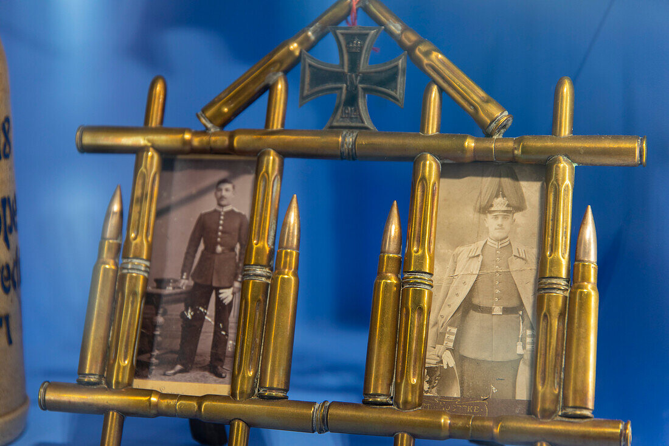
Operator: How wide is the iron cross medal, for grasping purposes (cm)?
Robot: 4.5 centimetres
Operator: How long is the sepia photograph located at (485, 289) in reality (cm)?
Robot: 9.6 centimetres
